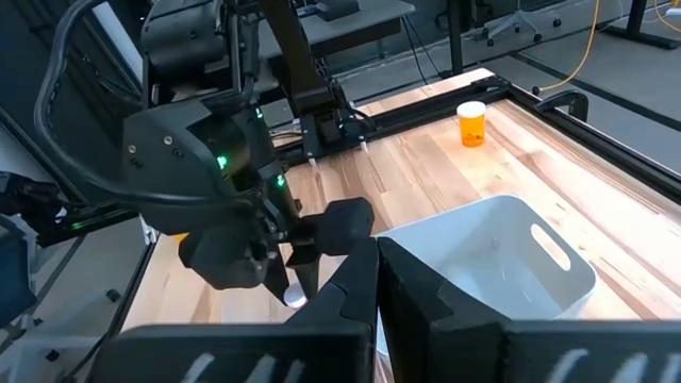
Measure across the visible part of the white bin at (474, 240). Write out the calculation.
Physical size ≈ 15.0 cm
Edge pixels: (442, 212), (584, 304)
Size in the image = √((584 − 442)² + (304 − 212)²) = 169 px
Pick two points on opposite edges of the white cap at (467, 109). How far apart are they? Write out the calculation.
Physical size ≈ 4.6 cm
Edge pixels: (457, 109), (485, 109)
Size in the image = 485 − 457 = 28 px
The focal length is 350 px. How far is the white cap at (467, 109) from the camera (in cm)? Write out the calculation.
Distance = focal length × physical size ÷ size in the image = 350 × 4.6 ÷ 28 = 57.5 cm
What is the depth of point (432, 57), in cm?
336.5
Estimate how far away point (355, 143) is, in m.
0.69
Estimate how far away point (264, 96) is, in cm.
100.4
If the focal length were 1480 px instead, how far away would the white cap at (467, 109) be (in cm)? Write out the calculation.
Distance = focal length × physical size ÷ size in the image = 1480 × 4.6 ÷ 28 = 243.1 cm
